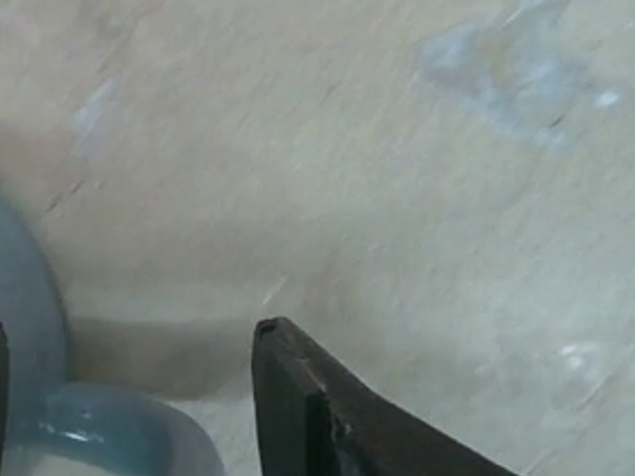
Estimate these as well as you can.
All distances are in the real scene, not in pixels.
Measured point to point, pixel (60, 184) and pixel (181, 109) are 3.0 cm apart.
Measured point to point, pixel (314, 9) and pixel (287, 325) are 6.7 cm apart.
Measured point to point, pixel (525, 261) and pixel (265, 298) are 5.1 cm apart.
